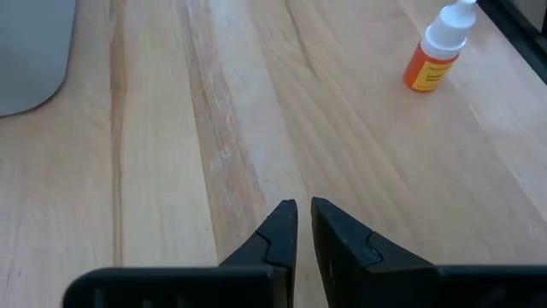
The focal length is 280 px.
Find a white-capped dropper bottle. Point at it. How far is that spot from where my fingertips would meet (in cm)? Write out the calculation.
Where the fingertips would meet: pixel (301, 205), depth ≈ 11.0 cm
White-capped dropper bottle: pixel (443, 42), depth ≈ 11.7 cm
Ahead = object depth − fingertip depth = 11.7 − 11.0 = 0.7 cm
Right of the fingertips ≈ 6.1 cm
Down from the fingertips ≈ -6.8 cm
Straight-line distance = √(ahead² + right² + down²) = √(0.7² + 6.1² + (-6.8)²) = 9.2 cm
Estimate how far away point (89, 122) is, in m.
0.151
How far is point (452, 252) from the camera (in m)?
0.111
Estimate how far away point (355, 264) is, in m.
0.063
